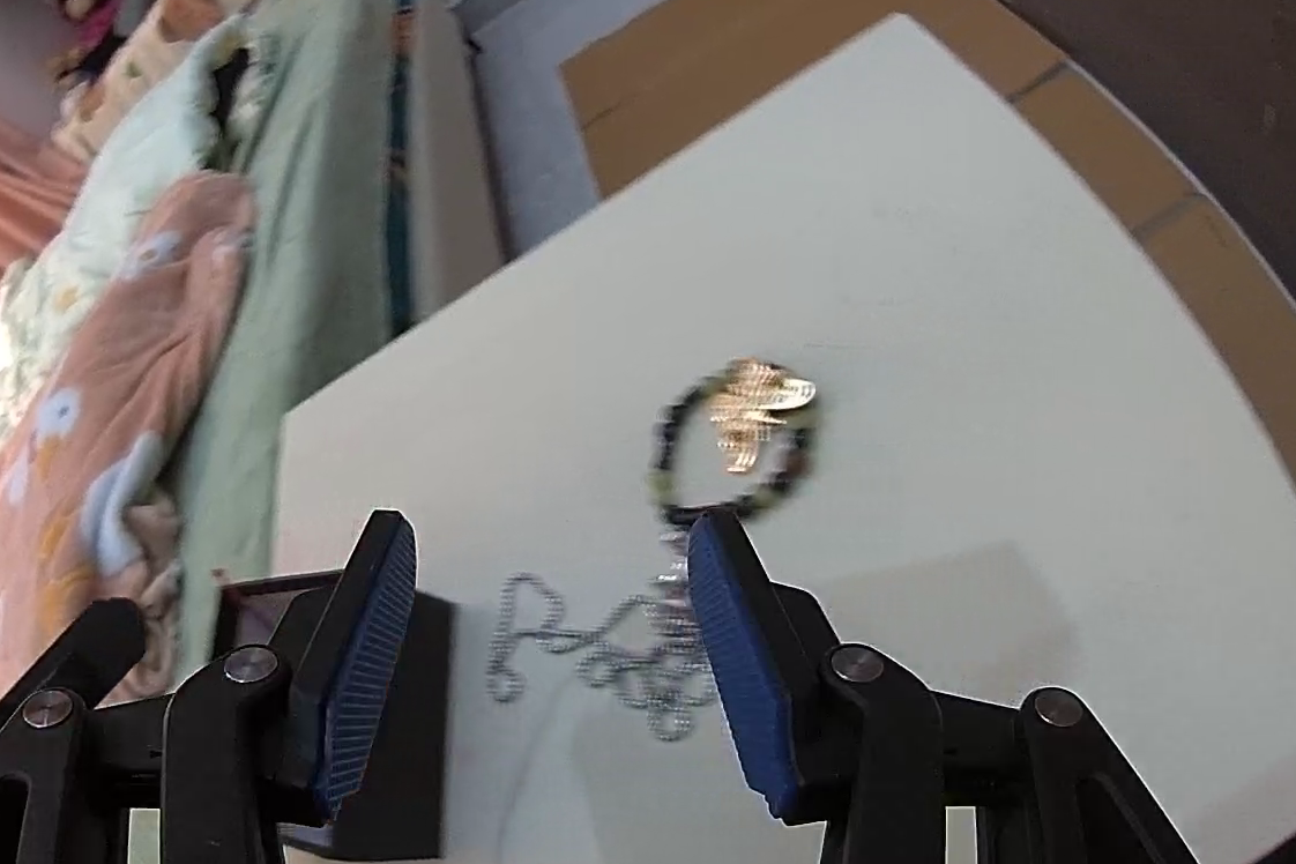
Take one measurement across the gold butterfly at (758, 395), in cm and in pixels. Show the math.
Physical size ≈ 3.5 cm
Edges: (718, 442), (783, 368)
Apparent size = √((783 - 718)² + (442 - 368)²) = 98 px
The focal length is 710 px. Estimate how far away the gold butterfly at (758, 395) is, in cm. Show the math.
Distance = focal length × physical size / apparent size = 710 × 3.5 / 98 = 25.4 cm
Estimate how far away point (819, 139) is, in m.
0.287
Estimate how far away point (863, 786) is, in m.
0.056
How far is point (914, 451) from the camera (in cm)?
20.5
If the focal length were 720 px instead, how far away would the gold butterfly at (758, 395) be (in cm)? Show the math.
Distance = focal length × physical size / apparent size = 720 × 3.5 / 98 = 25.7 cm
